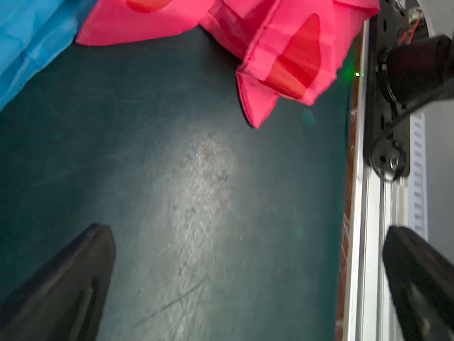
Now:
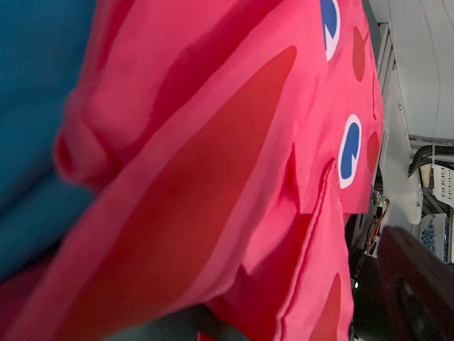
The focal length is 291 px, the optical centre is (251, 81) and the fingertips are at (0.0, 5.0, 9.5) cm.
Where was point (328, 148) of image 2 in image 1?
out of view
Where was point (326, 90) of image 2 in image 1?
out of view
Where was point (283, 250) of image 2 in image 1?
[266, 4]
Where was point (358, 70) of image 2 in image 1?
out of view
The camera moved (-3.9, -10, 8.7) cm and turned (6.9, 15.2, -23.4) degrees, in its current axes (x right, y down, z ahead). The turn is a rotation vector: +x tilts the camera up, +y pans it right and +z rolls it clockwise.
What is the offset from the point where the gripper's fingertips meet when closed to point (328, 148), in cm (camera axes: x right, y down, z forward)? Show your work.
Match in image 1: out of view, so can't triangulate
Depth by eye ≈ 17.4 cm
Right of the camera ≈ 4.7 cm
Down from the camera ≈ 3.8 cm
Offset = (right, down, depth) − fingertips = (4.7, 3.8, 17.4) − (0.0, 5.0, 9.5) = (4.7, -1.2, 7.9) cm
Between the fingers? no
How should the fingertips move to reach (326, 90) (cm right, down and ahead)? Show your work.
Match in image 1: out of view, so can't triangulate
Depth by eye ≈ 17.0 cm
Right of the camera = (x − centre x) × depth ÷ focal length = (326 − 251) × 17.0 ÷ 291 = 4.4 cm
Down from the camera = (y − centre y) × depth ÷ focal length = (90 − 81) × 17.0 ÷ 291 = 0.5 cm
Offset = (right, down, depth) − fingertips = (4.4, 0.5, 17.0) − (0.0, 5.0, 9.5) = (4.4, -4.5, 7.5) cm
Between the fingers? no
